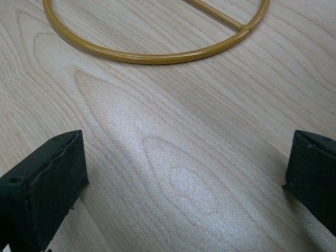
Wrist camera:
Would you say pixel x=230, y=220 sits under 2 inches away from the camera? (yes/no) no
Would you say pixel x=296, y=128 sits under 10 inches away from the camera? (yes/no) yes
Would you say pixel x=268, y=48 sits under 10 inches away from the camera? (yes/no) yes
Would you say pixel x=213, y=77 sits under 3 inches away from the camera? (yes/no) no
